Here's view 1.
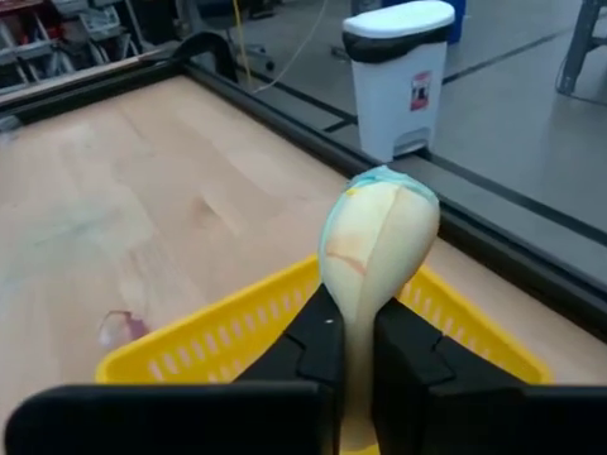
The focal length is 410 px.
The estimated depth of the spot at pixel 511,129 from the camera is 204 centimeters.
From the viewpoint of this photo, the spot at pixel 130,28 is 205 centimeters away.
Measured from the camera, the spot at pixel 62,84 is 64 centimeters away.
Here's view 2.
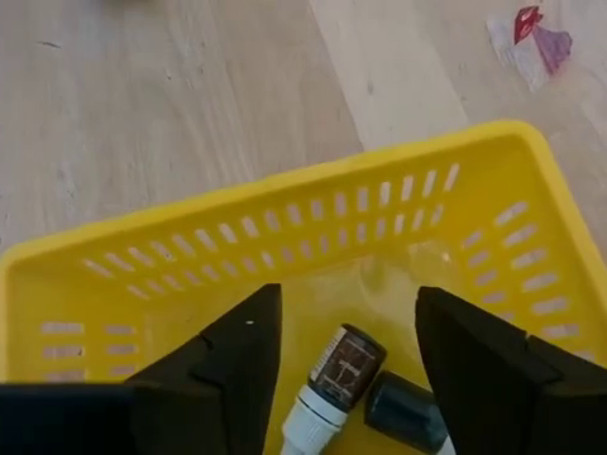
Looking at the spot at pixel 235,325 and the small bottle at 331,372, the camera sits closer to the spot at pixel 235,325.
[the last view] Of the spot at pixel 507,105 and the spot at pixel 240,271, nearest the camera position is the spot at pixel 240,271.
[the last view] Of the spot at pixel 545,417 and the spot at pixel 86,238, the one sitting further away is the spot at pixel 86,238.
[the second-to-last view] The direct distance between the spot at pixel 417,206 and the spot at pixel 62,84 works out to 71 centimeters.
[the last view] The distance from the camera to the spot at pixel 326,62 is 19 centimeters.
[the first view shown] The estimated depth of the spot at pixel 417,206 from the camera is 10 centimeters.
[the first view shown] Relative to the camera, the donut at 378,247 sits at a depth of 9 centimeters.
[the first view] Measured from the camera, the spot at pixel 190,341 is 19 centimeters away.
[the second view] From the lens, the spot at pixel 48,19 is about 21 centimeters away.
